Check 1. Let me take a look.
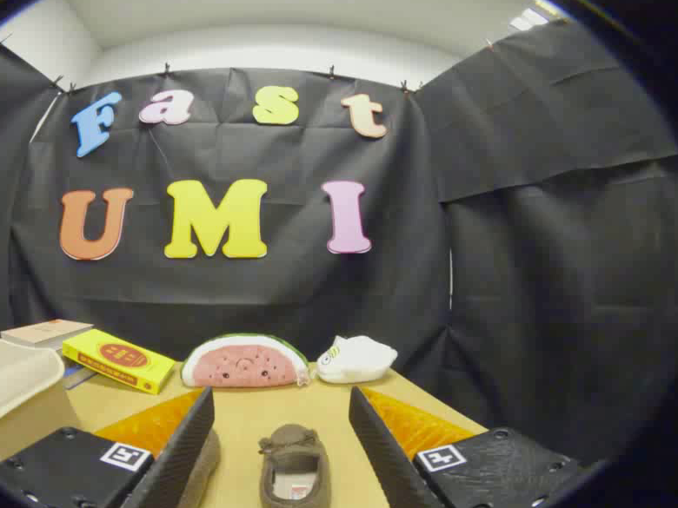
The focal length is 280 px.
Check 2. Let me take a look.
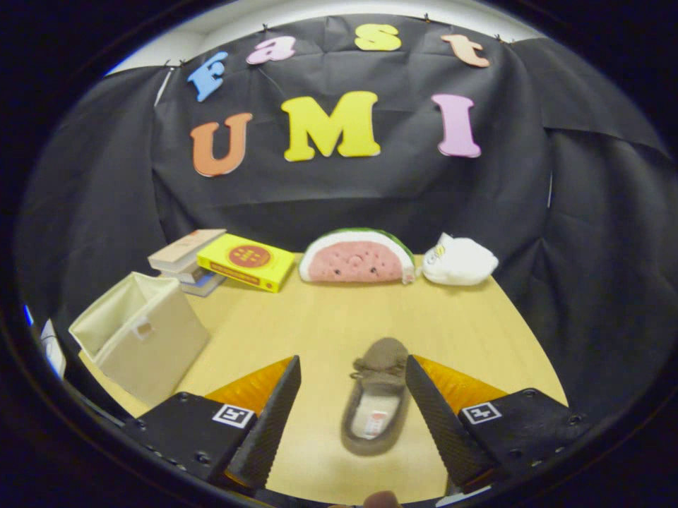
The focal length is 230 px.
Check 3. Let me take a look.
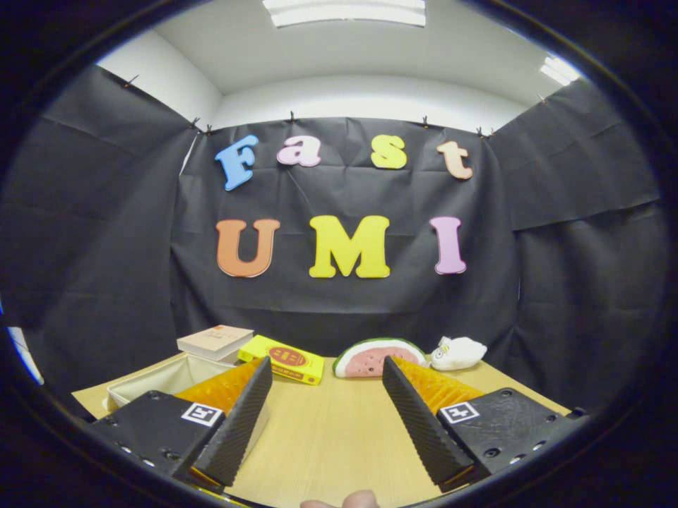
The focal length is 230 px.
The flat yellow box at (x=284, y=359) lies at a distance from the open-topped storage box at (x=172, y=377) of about 14.4 inches.
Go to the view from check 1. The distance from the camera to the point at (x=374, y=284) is 39.9 inches.
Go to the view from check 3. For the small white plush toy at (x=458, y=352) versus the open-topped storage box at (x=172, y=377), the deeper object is the small white plush toy.
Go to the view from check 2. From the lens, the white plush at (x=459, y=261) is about 19.9 inches away.
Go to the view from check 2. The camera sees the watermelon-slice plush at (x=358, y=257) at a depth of 22.2 inches.
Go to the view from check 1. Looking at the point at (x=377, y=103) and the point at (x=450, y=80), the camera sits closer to the point at (x=450, y=80).
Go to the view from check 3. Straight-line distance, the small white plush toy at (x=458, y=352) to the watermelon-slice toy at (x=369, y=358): 11.8 inches.
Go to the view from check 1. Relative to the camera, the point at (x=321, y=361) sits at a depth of 25.8 inches.
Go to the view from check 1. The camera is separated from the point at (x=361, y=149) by 41.8 inches.
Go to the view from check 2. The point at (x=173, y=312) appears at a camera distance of 11.8 inches.
